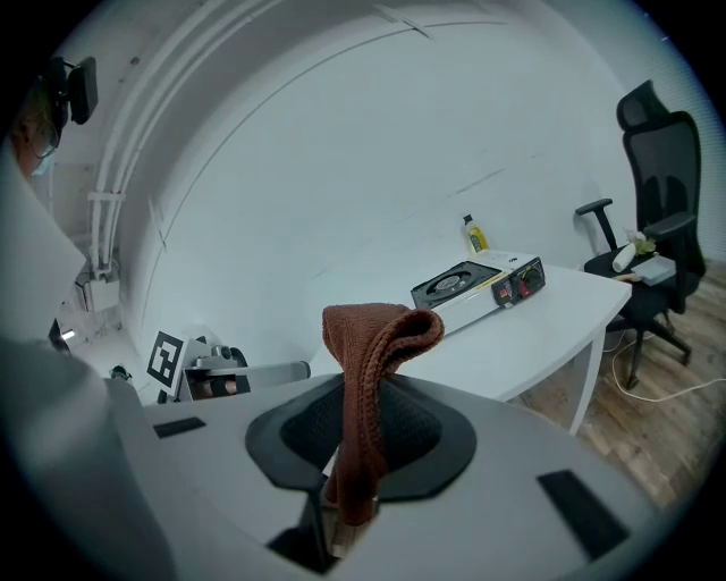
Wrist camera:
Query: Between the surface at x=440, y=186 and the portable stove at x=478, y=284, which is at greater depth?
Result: Between the surface at x=440, y=186 and the portable stove at x=478, y=284, the more distant from the lens is the surface at x=440, y=186.
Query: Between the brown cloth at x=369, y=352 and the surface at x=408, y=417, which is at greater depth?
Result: Between the brown cloth at x=369, y=352 and the surface at x=408, y=417, the more distant from the lens is the brown cloth at x=369, y=352.
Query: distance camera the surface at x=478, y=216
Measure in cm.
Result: The distance from the camera to the surface at x=478, y=216 is 64.8 cm.
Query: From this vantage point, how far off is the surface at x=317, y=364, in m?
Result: The surface at x=317, y=364 is at a depth of 0.651 m.
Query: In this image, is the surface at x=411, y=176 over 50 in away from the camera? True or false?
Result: False
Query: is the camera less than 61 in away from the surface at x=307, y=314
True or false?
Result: True
